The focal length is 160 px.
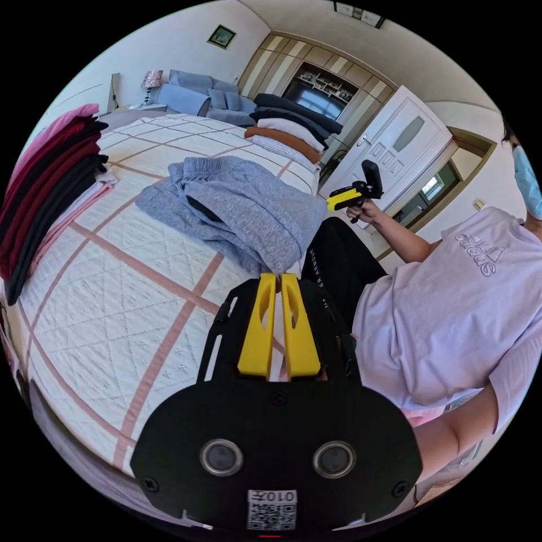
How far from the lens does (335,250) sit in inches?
19.33

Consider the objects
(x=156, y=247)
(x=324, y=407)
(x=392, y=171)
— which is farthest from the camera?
(x=392, y=171)

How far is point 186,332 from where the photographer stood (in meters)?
0.153

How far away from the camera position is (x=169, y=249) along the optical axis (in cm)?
18.9

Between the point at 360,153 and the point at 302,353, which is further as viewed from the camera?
the point at 360,153

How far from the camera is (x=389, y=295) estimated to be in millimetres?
316

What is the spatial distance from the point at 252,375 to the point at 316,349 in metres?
0.032

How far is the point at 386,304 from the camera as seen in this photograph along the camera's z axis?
0.307m

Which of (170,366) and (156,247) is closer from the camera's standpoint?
(170,366)

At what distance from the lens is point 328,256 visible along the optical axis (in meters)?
0.476

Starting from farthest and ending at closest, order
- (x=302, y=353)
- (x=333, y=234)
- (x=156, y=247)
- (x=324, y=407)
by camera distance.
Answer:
(x=333, y=234), (x=156, y=247), (x=302, y=353), (x=324, y=407)

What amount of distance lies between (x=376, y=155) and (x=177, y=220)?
2.433 m

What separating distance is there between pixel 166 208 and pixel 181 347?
20.9 centimetres

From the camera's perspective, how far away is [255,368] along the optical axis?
62mm

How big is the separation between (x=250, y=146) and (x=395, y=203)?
232.6 centimetres

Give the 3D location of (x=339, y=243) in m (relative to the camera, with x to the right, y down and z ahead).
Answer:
(0.228, -0.119, 0.518)

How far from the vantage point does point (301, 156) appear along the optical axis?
589 mm

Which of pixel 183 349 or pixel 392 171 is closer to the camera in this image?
pixel 183 349

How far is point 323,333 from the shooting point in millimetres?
76

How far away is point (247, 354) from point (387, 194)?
2.607m

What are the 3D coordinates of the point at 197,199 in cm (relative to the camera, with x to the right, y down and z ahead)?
(-11.4, -11.7, 20.7)

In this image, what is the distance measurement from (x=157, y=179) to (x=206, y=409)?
0.393 meters

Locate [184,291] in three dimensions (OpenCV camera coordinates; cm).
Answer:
(-10.8, 1.8, 17.4)
